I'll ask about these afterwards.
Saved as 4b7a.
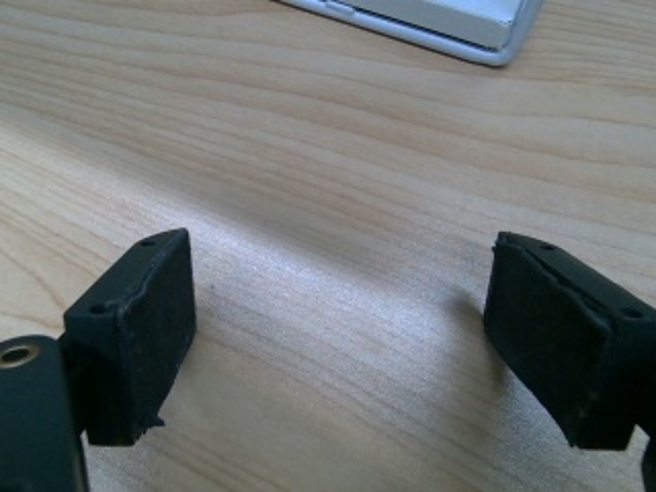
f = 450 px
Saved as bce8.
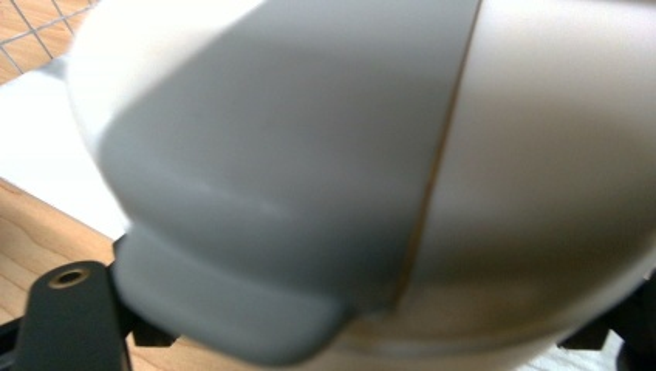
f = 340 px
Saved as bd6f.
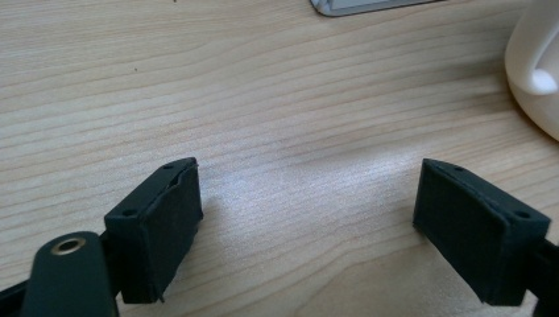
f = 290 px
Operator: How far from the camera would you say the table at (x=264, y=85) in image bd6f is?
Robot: roughly 13.3 cm
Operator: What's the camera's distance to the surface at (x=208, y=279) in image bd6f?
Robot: roughly 9.3 cm
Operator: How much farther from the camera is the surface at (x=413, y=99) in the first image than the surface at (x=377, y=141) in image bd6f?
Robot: 2.2 cm
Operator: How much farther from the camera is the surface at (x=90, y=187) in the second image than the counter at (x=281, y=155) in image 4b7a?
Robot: 5.1 cm
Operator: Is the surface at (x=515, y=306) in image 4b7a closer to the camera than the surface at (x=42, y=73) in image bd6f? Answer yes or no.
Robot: yes
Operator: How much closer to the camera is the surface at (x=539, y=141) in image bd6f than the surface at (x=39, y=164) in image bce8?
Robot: 7.3 cm
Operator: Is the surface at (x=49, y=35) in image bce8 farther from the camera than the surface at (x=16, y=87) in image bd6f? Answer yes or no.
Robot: yes
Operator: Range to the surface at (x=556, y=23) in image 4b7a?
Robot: roughly 16.2 cm
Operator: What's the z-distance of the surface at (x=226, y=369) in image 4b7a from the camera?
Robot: roughly 9.9 cm
